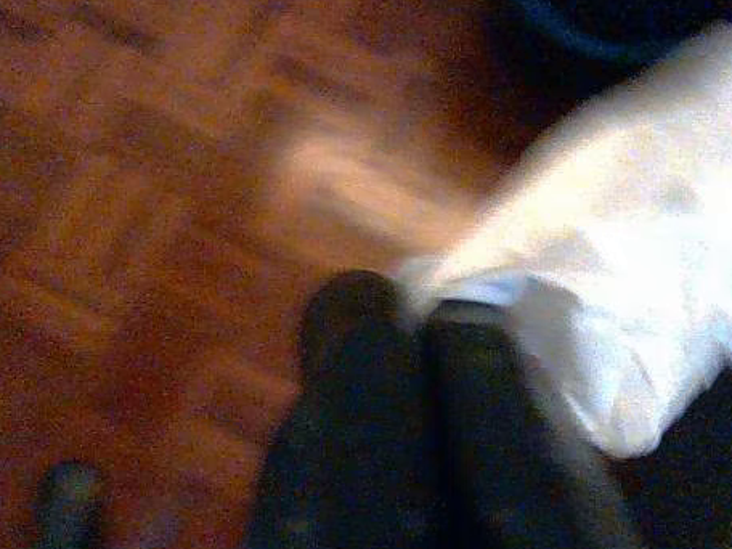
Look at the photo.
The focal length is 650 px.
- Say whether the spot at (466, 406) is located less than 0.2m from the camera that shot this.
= Yes.
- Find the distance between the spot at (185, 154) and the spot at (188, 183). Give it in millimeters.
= 34
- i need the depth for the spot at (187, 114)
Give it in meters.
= 0.718
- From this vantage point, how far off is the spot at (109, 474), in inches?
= 26.1
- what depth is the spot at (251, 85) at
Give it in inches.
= 28.4
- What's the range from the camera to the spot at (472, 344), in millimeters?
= 74
